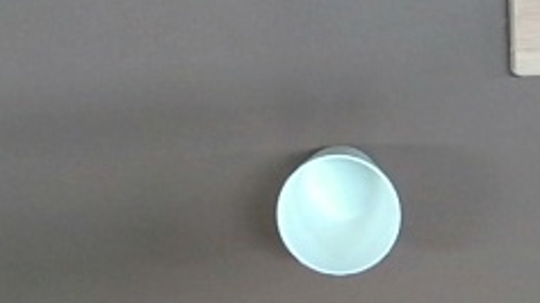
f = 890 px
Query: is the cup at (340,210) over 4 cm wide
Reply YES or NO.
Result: YES
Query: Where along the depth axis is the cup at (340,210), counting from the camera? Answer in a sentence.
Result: The estimated depth of the cup at (340,210) from the camera is 59.9 cm.
